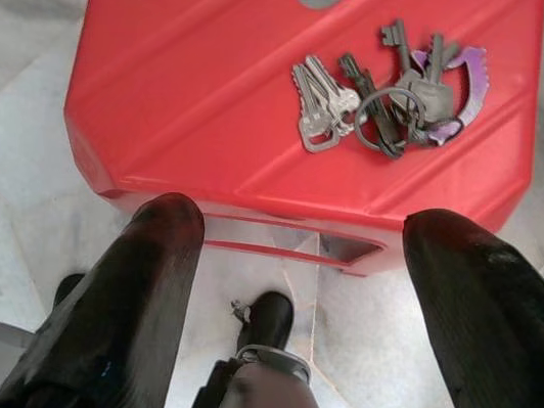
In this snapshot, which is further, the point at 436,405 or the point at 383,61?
the point at 436,405

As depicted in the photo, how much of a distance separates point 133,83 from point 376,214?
15.3 cm

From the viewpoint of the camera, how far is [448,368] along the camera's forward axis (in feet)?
0.26

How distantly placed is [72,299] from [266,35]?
0.20 m

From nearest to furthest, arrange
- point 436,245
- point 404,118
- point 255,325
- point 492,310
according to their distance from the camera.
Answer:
point 492,310, point 436,245, point 404,118, point 255,325

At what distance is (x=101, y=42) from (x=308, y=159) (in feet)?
0.45

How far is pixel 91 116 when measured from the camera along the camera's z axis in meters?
0.23

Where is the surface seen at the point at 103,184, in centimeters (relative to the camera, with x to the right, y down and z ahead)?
(-10.2, -1.2, 24.5)

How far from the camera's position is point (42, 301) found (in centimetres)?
63.7

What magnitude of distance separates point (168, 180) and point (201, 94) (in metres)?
0.05

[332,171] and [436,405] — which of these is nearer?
[332,171]

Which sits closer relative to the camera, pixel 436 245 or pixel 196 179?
pixel 436 245

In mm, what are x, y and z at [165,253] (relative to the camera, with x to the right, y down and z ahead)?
(-19, 9, 73)

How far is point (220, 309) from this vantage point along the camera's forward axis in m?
0.63

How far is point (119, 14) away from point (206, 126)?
0.08 metres

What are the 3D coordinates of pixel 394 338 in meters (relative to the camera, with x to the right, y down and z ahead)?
(0.184, 0.205, 0.624)

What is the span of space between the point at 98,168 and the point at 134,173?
0.03 meters

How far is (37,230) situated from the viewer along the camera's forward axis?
649 mm

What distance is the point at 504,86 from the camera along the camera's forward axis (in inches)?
8.75

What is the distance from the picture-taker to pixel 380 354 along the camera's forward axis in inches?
24.50

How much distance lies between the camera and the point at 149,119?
22.6 cm

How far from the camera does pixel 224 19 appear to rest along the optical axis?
229mm

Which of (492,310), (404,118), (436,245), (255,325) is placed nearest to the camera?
(492,310)
